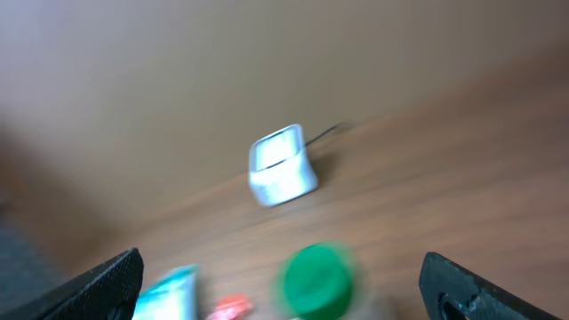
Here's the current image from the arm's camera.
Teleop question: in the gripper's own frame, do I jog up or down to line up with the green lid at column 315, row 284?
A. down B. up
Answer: A.
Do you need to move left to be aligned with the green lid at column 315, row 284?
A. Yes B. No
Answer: B.
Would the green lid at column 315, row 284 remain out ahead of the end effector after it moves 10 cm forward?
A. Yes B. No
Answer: B.
